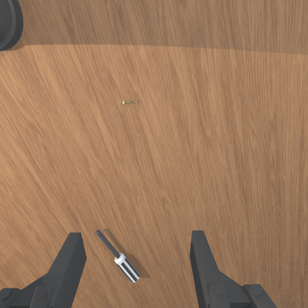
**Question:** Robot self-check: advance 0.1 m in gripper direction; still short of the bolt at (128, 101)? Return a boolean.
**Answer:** True

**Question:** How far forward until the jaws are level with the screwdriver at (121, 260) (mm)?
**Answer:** Close to 207 mm.

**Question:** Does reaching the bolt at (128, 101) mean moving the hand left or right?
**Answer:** Going by the photo, left.

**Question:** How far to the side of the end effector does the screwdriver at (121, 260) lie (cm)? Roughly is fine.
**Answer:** From here, 6 cm to the left.

